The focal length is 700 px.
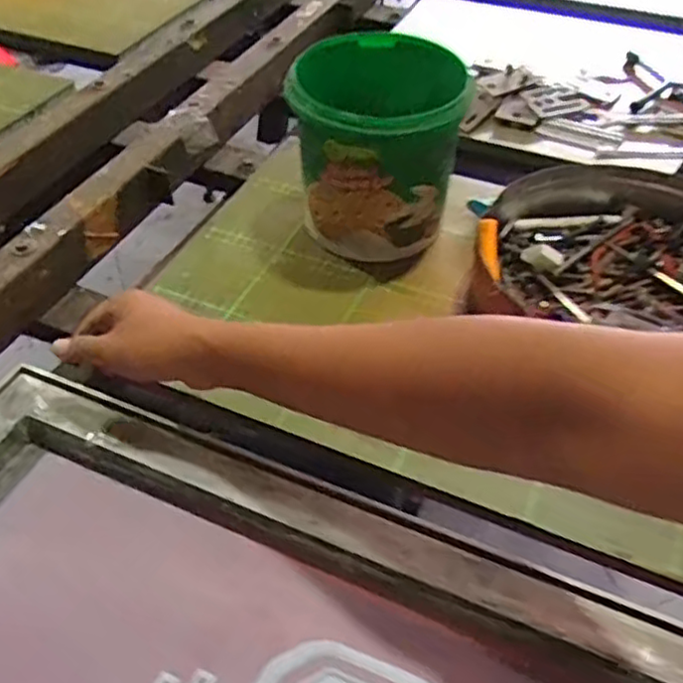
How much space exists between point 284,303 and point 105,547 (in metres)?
0.269

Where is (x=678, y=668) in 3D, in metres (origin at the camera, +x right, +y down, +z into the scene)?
(0.195, 0.189, 0.402)

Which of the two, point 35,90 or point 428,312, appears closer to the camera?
point 428,312

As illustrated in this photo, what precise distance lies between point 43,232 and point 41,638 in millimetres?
373

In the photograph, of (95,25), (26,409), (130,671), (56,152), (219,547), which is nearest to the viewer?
(130,671)

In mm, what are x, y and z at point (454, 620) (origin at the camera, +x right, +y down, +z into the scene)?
(71, 176, 438)

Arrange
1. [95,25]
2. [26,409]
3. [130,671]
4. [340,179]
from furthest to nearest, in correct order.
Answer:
[95,25] > [340,179] > [26,409] > [130,671]

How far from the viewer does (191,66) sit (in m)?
0.966

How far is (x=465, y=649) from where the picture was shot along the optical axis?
0.431m

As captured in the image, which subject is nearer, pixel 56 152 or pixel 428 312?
pixel 428 312

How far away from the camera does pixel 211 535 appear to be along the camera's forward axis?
0.488 m

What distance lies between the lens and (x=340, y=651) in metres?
0.435

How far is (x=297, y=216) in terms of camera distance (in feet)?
2.392

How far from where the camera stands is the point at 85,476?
52.1 cm

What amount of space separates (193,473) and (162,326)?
0.365 feet

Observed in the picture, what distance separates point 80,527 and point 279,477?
14.8cm

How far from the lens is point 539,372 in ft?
1.074

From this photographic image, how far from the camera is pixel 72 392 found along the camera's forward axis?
542 millimetres

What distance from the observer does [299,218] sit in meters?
0.728

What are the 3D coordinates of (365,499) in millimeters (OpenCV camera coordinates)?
(17, 109, 478)

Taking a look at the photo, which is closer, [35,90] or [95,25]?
[35,90]

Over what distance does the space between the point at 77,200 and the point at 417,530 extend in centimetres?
47.1

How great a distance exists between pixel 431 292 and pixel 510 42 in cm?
56.7
